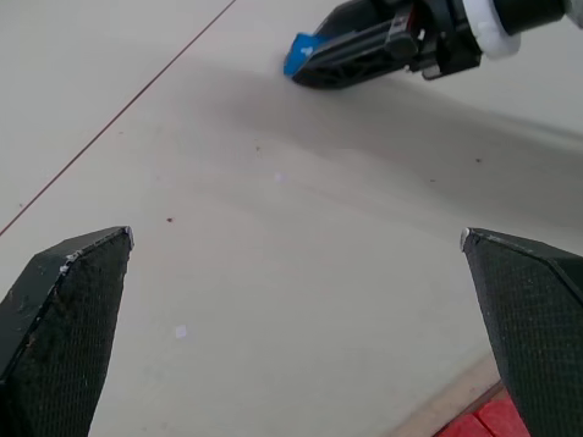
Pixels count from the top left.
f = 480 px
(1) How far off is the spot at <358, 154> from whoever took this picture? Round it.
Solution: 25 centimeters
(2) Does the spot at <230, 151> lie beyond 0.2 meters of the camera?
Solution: Yes
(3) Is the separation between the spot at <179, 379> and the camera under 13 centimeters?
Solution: No
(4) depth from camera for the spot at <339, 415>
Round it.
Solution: 17 centimeters
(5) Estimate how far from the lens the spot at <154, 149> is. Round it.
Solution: 23 centimeters
